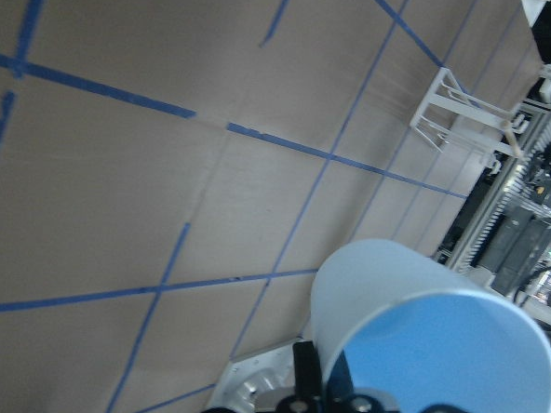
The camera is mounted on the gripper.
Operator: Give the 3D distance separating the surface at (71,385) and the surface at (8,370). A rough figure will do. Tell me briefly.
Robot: Around 0.10 m, point to point.
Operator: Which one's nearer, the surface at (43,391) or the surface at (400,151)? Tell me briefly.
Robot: The surface at (43,391) is closest.
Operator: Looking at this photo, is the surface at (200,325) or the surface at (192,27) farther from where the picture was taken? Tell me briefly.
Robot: Looks like the surface at (200,325).
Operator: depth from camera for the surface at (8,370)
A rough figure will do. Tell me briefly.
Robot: Maybe 0.47 m.
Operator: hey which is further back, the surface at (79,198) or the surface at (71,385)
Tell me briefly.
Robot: Farther: the surface at (71,385)
